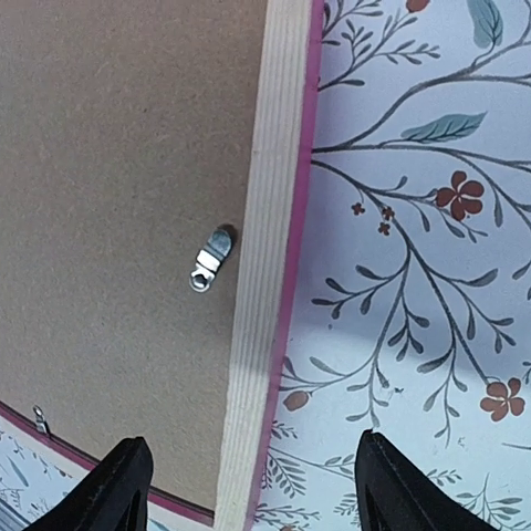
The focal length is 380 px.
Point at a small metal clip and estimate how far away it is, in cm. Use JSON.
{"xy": [211, 257], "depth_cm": 13.6}
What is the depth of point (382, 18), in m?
0.104
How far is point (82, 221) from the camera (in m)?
0.159
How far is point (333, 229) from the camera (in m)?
0.123
